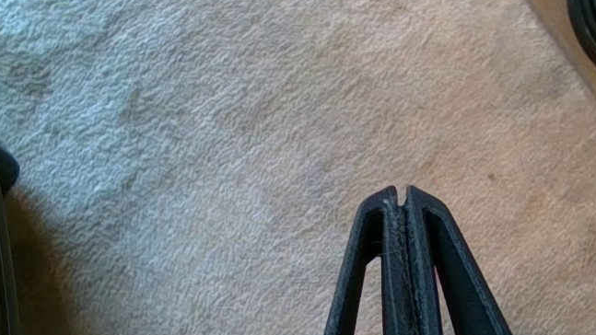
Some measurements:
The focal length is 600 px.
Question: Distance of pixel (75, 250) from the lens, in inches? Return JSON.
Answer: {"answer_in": 26.7}

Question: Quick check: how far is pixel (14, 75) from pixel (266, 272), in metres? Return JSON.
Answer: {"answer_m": 0.358}

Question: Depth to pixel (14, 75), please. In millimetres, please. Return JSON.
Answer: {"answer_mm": 720}

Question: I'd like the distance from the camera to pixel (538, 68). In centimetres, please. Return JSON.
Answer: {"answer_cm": 68.1}

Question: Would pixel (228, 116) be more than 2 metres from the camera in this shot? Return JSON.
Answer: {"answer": false}

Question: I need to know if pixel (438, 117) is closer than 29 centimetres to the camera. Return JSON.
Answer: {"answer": false}

